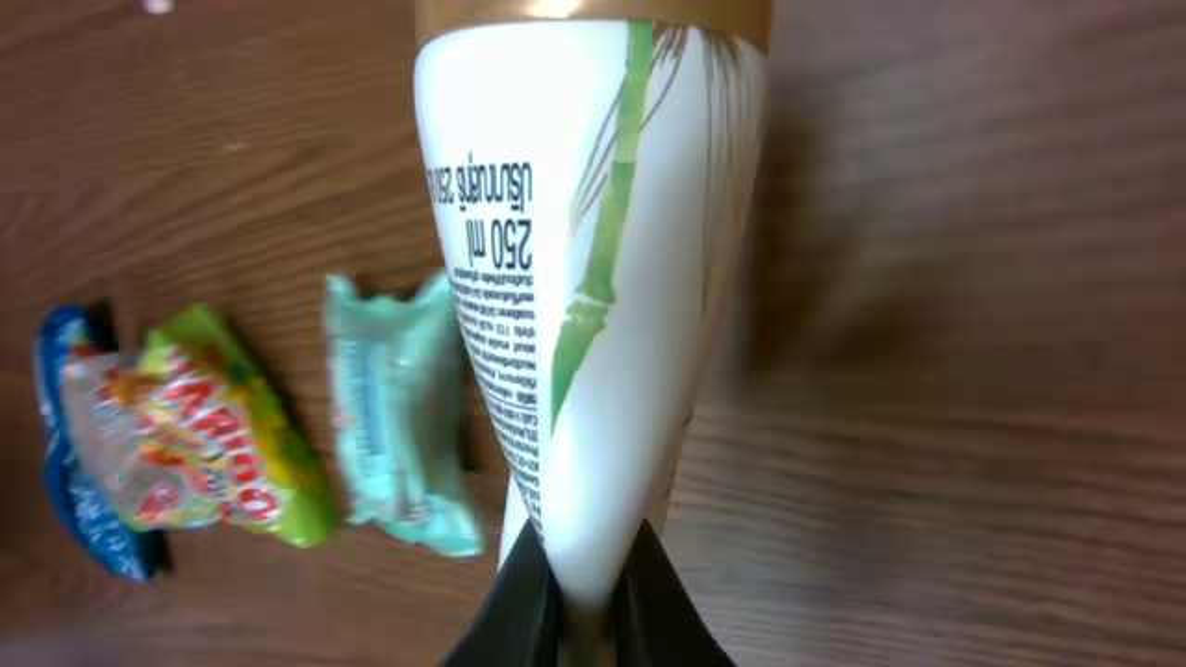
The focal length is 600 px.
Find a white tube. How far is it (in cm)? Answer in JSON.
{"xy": [590, 117], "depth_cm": 6.4}
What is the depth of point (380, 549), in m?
0.322
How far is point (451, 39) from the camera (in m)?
0.069
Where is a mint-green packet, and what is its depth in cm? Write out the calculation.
Pixel: (393, 339)
Endpoints: (386, 298), (415, 541)
Apparent size = sqrt((415 - 386)**2 + (541 - 298)**2) = 245 px
Actual size ~ 10.4 cm
Distance from the camera = focal length * actual size / apparent size = 600 * 10.4 / 245 = 25.5 cm
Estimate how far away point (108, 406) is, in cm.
30.1
